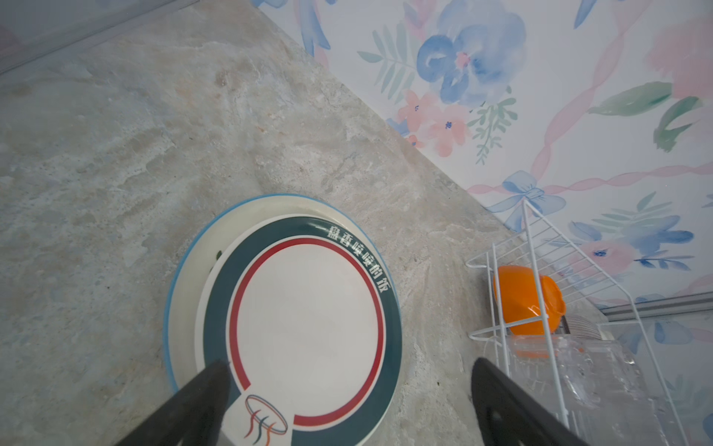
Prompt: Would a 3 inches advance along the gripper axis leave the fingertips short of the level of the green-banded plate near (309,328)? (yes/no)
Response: yes

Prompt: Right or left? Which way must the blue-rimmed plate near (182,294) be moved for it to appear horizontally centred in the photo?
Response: right

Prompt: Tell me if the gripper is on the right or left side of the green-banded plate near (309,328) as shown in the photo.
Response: right

